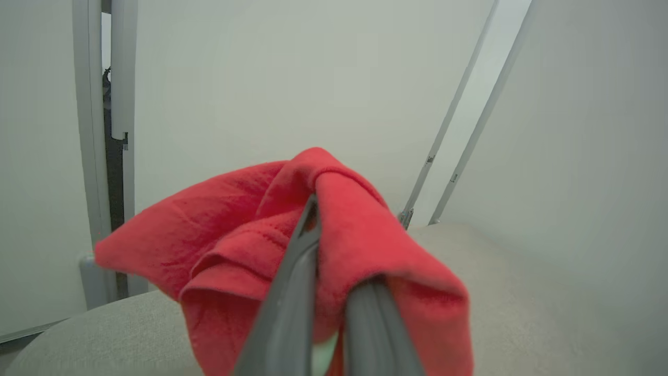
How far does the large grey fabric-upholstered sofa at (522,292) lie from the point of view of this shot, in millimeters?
The large grey fabric-upholstered sofa at (522,292) sits 551 mm from the camera.
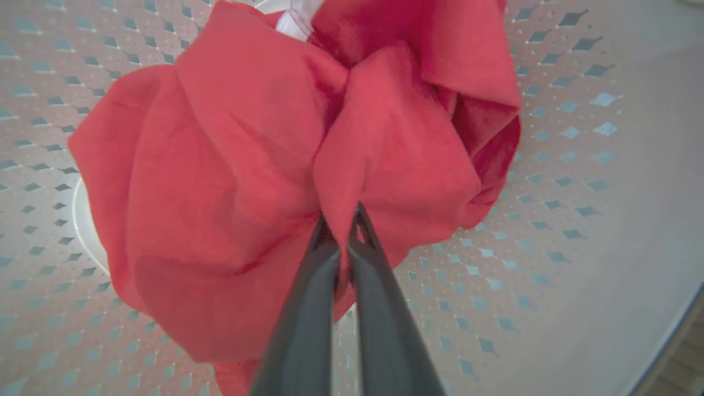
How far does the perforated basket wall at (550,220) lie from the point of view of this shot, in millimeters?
The perforated basket wall at (550,220) sits 122 mm from the camera.
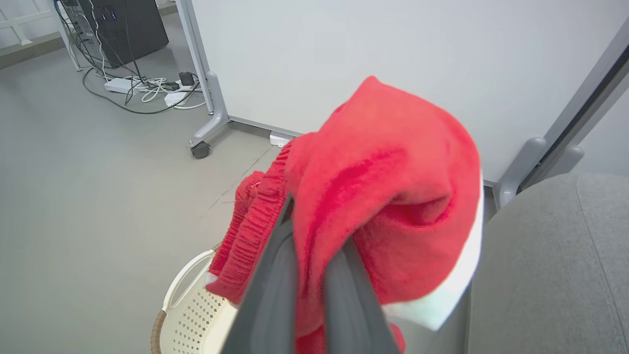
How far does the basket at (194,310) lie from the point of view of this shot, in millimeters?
The basket at (194,310) sits 424 mm from the camera.
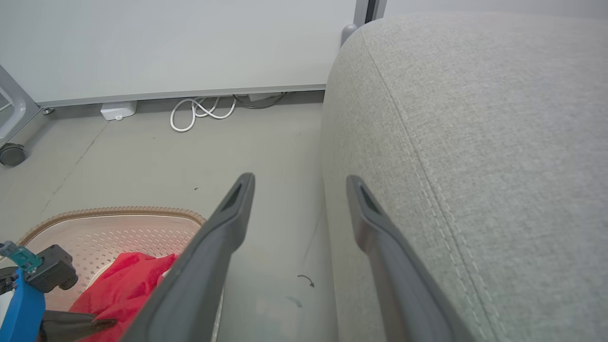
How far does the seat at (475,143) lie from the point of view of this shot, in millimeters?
The seat at (475,143) sits 144 mm from the camera.
